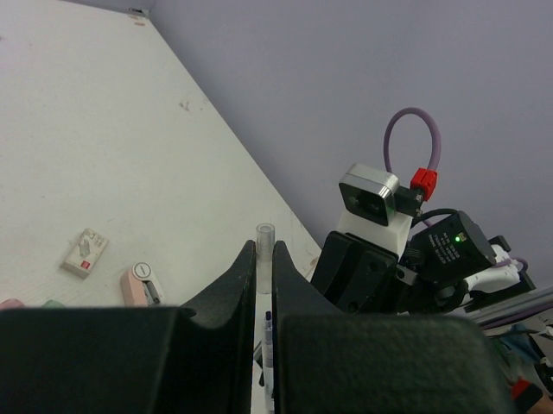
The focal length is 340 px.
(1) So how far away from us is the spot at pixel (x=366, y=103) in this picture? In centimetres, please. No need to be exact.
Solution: 69 cm
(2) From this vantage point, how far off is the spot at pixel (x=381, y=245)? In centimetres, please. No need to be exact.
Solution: 27 cm
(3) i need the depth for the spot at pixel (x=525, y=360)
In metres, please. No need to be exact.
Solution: 1.11 m
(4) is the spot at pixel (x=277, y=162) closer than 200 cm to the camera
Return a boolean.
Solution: true
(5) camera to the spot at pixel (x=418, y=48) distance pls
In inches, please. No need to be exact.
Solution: 24 in
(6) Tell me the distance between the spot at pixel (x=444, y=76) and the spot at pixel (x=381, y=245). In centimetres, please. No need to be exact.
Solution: 50 cm
